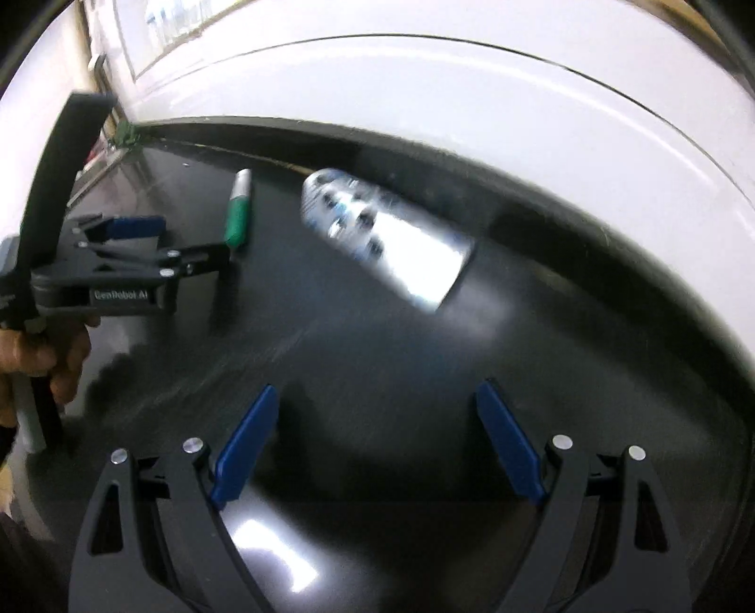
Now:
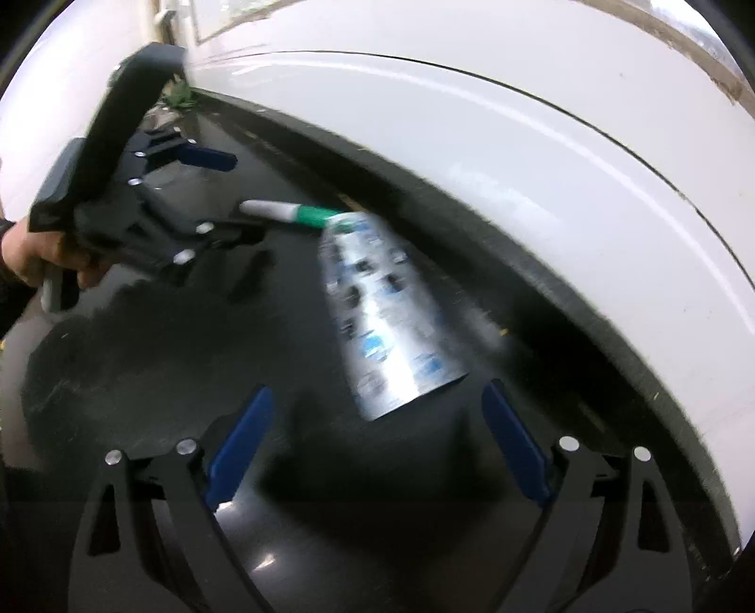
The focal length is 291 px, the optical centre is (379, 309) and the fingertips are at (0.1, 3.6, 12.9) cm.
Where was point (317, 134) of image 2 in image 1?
[261, 125]
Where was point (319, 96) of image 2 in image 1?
[257, 92]
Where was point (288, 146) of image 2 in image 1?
[238, 144]
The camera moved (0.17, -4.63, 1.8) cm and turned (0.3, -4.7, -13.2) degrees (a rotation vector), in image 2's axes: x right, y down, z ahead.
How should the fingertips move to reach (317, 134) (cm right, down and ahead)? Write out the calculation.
Match in image 1: (261, 125)
Lens distortion: too large to triangulate
Depth by eye ≈ 20.5 cm
Right of the camera ≈ -5.1 cm
Down from the camera ≈ -14.5 cm
From the fingertips = (right, down, depth) - fingertips = (-5.1, -14.5, 20.5) - (0.1, 3.6, 12.9) = (-5.2, -18.1, 7.6) cm
Is that point where the fingertips would close? no
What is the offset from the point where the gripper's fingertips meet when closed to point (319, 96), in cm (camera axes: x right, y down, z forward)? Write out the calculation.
Match in image 1: (257, 92)
Lens distortion: too large to triangulate
Depth by eye ≈ 18.7 cm
Right of the camera ≈ -4.9 cm
Down from the camera ≈ -17.5 cm
From the fingertips = (right, down, depth) - fingertips = (-4.9, -17.5, 18.7) - (0.1, 3.6, 12.9) = (-5.0, -21.1, 5.8) cm
Is that point where the fingertips would close? no
